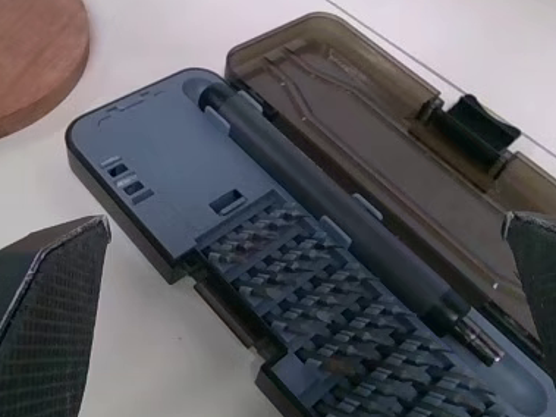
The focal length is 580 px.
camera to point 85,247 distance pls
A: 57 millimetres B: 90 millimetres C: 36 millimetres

B

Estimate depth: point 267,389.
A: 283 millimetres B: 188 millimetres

B

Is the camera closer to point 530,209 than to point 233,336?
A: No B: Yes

A

